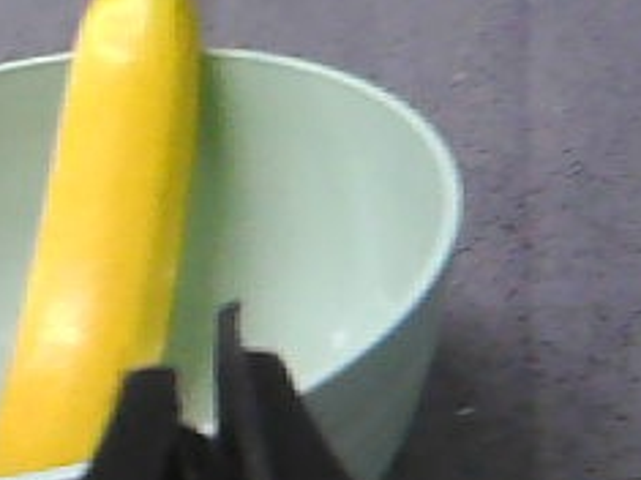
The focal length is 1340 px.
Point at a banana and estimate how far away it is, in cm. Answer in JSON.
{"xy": [96, 304], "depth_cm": 35.0}
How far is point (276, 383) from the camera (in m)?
0.11
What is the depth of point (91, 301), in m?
0.35
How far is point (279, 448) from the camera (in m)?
0.10
